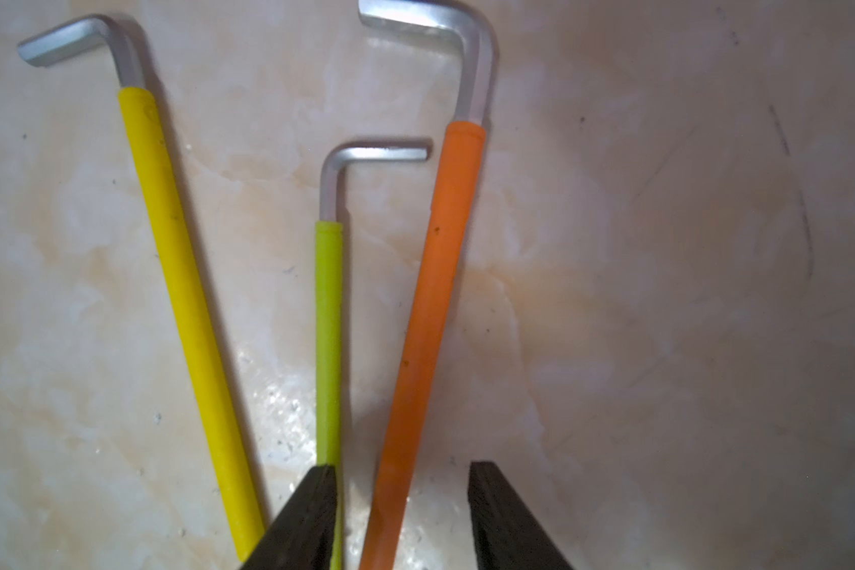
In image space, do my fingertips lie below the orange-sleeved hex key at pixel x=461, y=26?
Yes.
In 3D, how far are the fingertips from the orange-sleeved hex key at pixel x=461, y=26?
Approx. 5.0in.
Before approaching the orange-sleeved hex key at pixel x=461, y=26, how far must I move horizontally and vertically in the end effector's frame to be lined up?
Right by 0.7in, then up by 4.3in.
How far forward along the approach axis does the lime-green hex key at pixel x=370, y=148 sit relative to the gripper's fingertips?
Approx. 1.9in.
